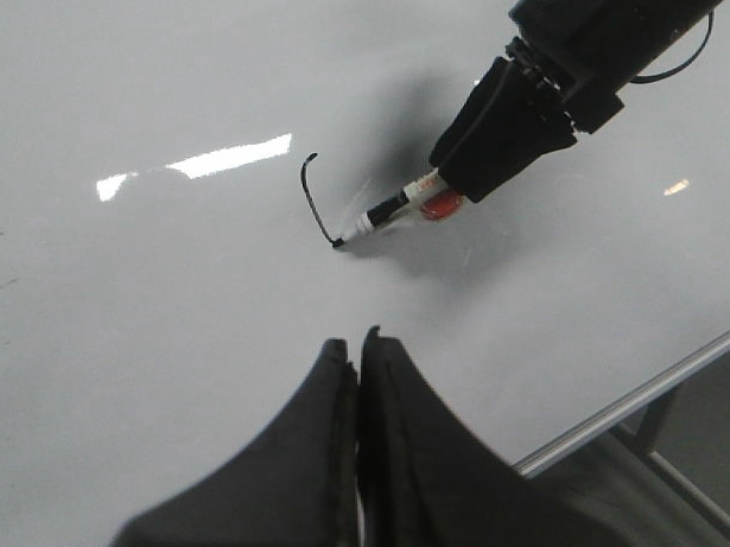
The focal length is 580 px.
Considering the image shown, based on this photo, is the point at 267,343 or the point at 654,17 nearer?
the point at 654,17

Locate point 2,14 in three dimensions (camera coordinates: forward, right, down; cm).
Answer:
(28.8, -18.1, -12.9)

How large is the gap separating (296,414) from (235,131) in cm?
28.0

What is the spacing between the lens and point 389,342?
0.395 ft

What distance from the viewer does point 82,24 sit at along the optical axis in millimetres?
304

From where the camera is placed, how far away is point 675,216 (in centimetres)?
50.4

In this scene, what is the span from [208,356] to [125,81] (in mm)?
161

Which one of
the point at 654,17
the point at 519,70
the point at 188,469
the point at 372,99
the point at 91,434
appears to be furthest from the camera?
the point at 372,99

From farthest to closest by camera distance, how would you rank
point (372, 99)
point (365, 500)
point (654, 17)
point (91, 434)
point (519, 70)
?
point (372, 99) → point (91, 434) → point (519, 70) → point (654, 17) → point (365, 500)

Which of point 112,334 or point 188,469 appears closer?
point 112,334

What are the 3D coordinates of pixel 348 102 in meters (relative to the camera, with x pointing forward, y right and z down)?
(0.375, -0.011, -0.111)

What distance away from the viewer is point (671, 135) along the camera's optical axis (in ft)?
1.626

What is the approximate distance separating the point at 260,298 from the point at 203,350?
45mm

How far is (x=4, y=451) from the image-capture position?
0.990ft

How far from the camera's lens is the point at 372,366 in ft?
0.373

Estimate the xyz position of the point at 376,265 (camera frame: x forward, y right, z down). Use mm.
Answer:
(390, 8, -6)

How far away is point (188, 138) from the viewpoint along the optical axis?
1.087 feet

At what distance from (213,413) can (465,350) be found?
18.2cm

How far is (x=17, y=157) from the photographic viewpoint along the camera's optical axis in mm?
296

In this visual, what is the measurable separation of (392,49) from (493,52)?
0.273 feet

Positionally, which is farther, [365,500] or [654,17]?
[654,17]

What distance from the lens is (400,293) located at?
399 millimetres

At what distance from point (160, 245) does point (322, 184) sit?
105 millimetres
